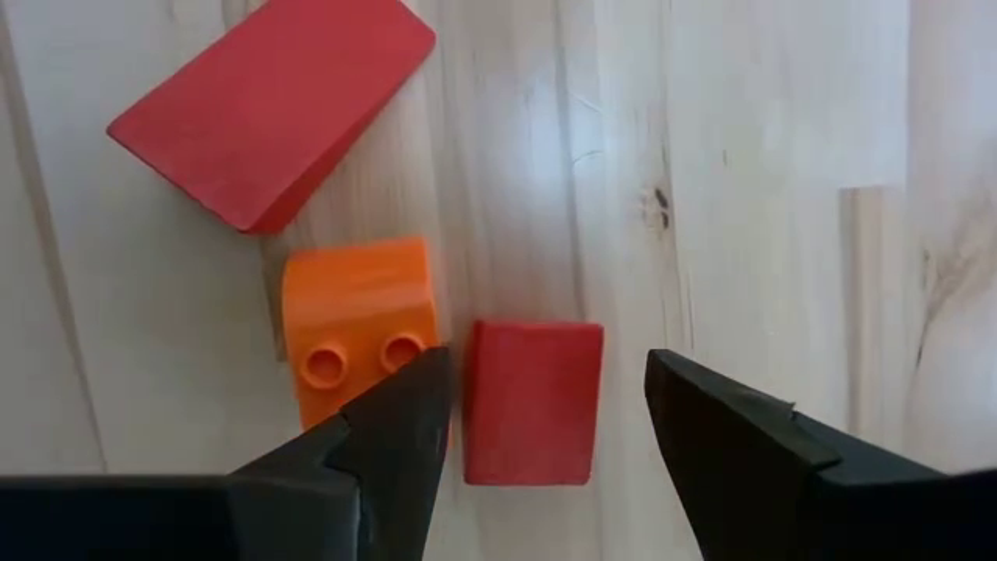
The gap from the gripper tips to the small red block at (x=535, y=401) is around 8 millimetres.
